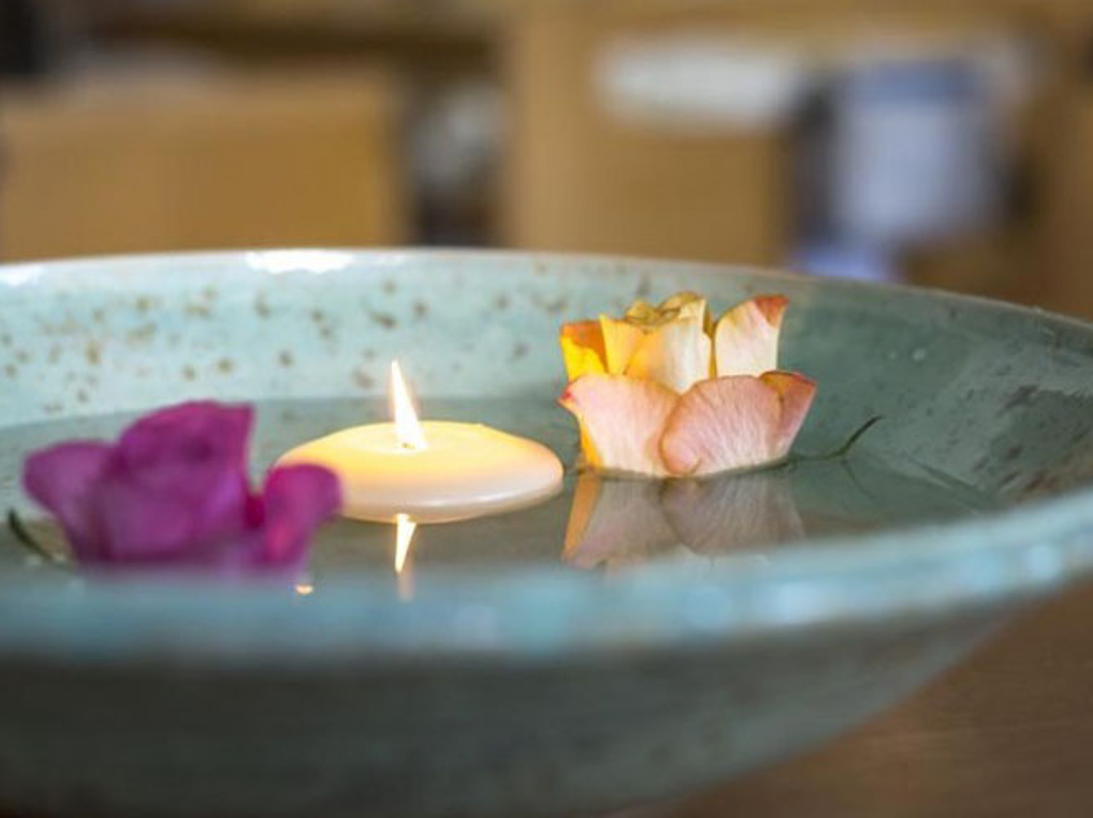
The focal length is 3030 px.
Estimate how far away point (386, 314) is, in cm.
60.0
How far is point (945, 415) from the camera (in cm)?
53.0
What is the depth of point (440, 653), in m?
0.36
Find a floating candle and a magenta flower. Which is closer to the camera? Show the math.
Floating candle: pixel (432, 468), depth ~ 51.5 cm
Magenta flower: pixel (181, 494), depth ~ 43.2 cm
Compare the depths: 43.2 < 51.5
Answer: magenta flower
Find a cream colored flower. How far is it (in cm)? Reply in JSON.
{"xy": [685, 389], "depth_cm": 52.3}
